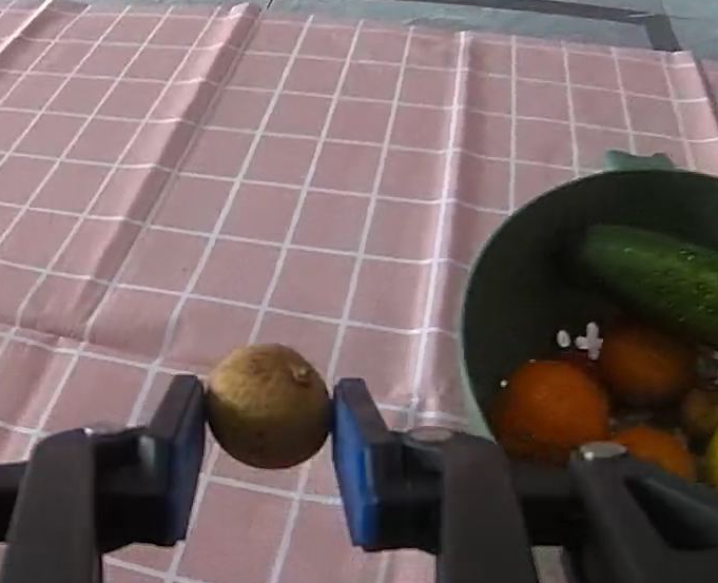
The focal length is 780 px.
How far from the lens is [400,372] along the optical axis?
35.0 centimetres

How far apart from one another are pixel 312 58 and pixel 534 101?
156mm

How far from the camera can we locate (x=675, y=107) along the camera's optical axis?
1.641 ft

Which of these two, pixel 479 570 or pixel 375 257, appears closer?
pixel 479 570

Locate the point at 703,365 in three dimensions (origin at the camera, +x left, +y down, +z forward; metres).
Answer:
(-0.149, 0.034, 0.319)

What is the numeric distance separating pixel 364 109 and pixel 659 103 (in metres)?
0.204

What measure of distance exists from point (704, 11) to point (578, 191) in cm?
143.0

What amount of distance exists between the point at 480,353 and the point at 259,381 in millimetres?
169

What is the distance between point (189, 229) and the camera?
0.412 meters

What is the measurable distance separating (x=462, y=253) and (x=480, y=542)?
33.1cm

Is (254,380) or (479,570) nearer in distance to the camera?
(479,570)

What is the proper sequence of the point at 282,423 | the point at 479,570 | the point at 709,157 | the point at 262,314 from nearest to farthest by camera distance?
the point at 479,570, the point at 282,423, the point at 262,314, the point at 709,157

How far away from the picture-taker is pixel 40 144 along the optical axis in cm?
46.3

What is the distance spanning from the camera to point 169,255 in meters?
0.397

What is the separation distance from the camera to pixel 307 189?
0.437m

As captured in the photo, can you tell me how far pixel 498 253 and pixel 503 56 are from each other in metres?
0.286

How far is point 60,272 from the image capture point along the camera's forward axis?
0.384 m

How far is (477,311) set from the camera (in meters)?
0.290

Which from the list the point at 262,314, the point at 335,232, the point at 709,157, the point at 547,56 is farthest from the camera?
the point at 547,56

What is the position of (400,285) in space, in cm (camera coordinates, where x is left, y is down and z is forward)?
(-2.0, -0.3, 38.7)

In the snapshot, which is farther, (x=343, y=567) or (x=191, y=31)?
(x=191, y=31)

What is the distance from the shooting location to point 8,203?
1.388 feet

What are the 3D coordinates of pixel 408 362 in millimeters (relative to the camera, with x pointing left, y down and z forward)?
(-22, 32, 353)
